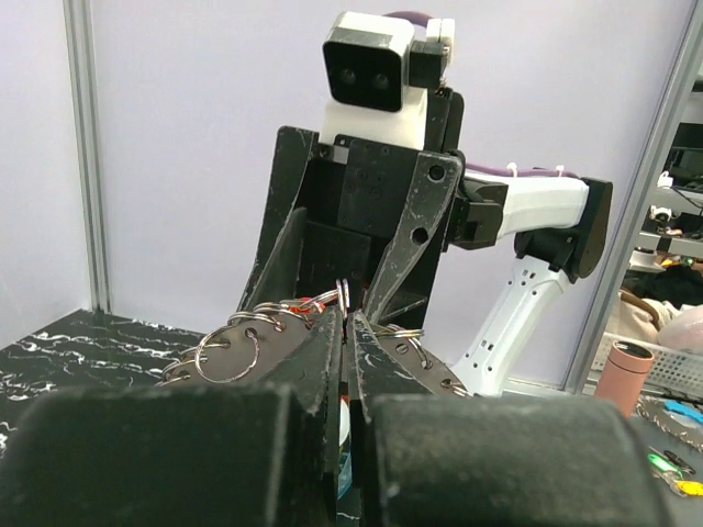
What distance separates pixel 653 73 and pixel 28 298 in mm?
1155

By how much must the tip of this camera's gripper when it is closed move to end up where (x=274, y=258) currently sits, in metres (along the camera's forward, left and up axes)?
(0.059, 0.036, 0.024)

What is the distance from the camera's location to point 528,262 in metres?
0.536

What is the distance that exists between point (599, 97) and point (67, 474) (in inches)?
33.07

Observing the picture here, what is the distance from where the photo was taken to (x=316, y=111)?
2.530 feet

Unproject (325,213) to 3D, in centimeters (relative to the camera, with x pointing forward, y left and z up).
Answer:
(24.3, 1.6, 3.1)

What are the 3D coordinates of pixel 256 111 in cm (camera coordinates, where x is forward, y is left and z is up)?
(78.8, 17.8, 28.8)

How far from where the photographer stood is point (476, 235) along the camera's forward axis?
34.6cm

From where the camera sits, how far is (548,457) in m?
0.031

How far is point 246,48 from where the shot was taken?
0.756m

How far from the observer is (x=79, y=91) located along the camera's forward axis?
81.1cm

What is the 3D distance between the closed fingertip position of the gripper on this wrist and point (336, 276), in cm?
9.4

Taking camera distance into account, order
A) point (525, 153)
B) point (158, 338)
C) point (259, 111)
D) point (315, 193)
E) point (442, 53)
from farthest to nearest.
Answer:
point (158, 338), point (259, 111), point (525, 153), point (315, 193), point (442, 53)

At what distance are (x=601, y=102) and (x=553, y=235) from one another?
334 mm

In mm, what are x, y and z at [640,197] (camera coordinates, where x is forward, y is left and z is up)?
(721, -490, 120)

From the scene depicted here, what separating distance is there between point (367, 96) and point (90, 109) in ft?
2.693

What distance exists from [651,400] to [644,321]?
0.161 meters

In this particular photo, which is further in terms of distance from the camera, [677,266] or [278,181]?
[677,266]

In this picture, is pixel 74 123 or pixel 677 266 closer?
pixel 74 123

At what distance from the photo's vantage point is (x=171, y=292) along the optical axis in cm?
93.6

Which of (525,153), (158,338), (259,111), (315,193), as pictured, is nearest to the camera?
(315,193)

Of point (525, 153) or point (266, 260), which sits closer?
point (266, 260)

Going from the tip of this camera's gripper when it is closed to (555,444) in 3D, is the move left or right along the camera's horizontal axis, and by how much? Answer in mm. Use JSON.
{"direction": "right", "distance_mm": 17}

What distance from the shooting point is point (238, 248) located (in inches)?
34.59

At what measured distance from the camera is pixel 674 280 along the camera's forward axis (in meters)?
1.540

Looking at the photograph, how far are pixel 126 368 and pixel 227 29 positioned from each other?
62.6 cm

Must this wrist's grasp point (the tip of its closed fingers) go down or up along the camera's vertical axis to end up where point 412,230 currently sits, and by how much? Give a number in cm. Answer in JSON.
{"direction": "up", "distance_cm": 3.8}
